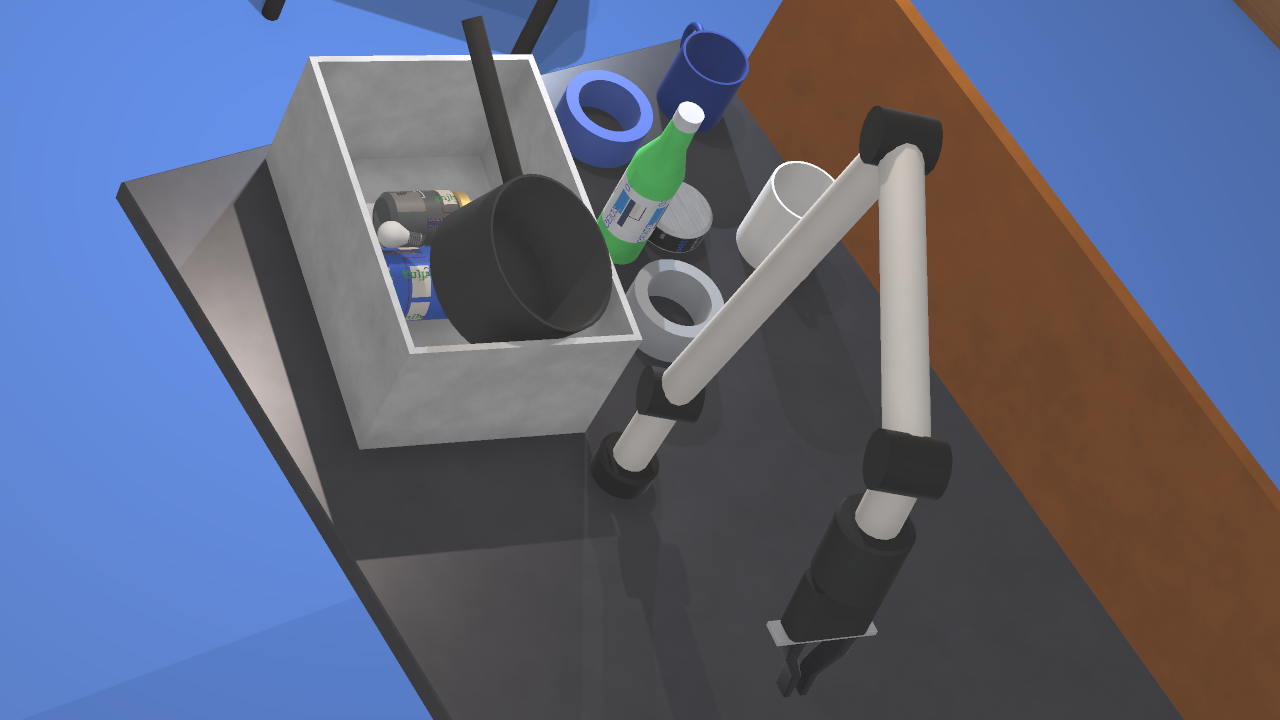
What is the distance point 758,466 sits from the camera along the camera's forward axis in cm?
325.4

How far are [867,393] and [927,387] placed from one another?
35.52 inches

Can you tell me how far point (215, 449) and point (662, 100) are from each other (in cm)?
93.2

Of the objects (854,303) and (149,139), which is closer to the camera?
(854,303)

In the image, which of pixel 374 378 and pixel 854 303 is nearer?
pixel 374 378

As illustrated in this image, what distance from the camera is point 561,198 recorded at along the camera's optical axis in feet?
10.194

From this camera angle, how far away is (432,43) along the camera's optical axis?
4688 mm

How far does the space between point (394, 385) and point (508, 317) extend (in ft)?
0.438

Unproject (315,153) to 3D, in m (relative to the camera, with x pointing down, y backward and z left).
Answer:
(-0.215, -3.128, 0.338)

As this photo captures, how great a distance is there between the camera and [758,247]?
340.6 centimetres

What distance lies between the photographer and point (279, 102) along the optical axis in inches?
177.07

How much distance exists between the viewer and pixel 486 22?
475.9cm

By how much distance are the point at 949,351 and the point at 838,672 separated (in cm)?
62.5

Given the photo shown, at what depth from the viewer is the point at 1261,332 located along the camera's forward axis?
5003 millimetres

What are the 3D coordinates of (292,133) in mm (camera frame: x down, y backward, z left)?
(-240, -3181, 368)

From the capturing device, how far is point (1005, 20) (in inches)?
206.05

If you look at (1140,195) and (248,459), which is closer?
(248,459)
